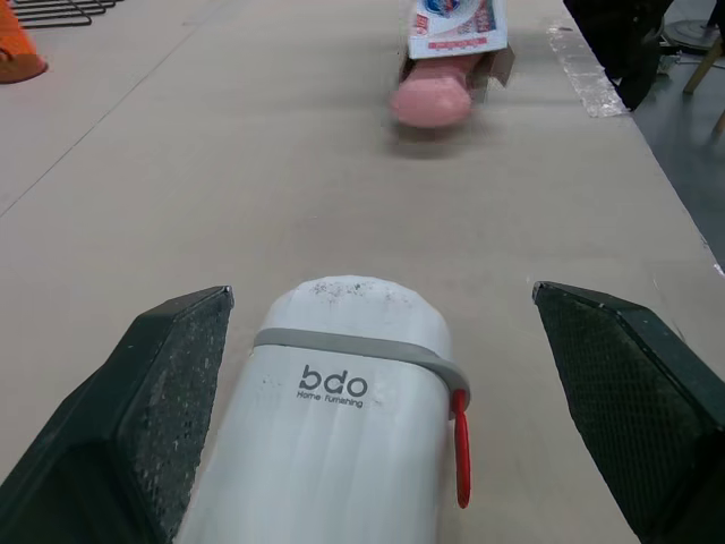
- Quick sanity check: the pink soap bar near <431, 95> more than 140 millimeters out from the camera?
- yes
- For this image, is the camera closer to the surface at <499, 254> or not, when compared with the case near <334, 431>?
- no
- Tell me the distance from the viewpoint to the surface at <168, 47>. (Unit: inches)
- The surface at <168, 47> sits about 17.3 inches away.
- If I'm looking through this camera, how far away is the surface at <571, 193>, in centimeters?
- Around 23.8 centimeters.
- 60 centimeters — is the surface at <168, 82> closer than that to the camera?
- yes
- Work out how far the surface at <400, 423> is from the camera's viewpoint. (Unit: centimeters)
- Somewhere near 11.6 centimeters.
